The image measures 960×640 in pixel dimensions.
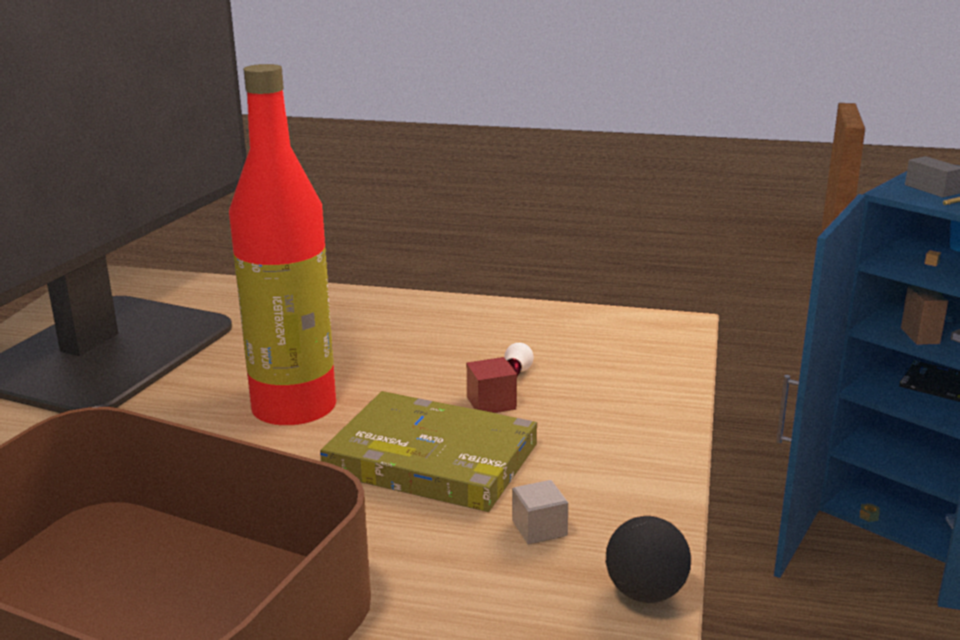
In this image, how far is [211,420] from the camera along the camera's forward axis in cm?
94.6

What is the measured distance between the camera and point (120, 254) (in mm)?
3900

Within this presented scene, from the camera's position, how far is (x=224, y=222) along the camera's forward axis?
4.20 metres

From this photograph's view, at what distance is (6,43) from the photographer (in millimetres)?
888

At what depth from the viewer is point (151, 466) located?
2.625 feet

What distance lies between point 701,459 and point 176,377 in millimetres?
492

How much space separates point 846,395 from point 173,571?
1.82 meters

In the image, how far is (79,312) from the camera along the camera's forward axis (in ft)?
3.38

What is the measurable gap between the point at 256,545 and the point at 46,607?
0.14 meters

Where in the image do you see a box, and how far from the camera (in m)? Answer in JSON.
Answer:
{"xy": [433, 449], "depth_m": 0.856}

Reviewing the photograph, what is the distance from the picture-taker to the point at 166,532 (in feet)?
2.60

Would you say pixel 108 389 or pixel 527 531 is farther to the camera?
pixel 108 389

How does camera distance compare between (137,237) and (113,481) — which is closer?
(113,481)

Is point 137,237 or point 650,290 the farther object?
point 650,290

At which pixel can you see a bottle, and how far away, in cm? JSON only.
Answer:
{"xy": [280, 267], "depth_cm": 87.5}

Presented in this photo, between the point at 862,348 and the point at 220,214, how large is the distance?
9.018 feet

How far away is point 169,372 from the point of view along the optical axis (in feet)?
3.37

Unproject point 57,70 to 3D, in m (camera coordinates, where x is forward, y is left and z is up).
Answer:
(0.943, 0.369, 0.218)

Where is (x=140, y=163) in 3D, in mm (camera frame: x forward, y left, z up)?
(1061, 334, 154)
